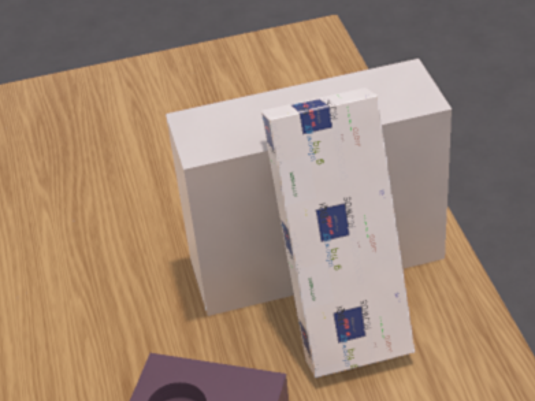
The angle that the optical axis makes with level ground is 42 deg.
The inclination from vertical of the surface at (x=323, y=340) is 24 deg.
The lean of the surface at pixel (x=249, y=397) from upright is 90 deg.
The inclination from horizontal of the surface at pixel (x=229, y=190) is 90 deg.
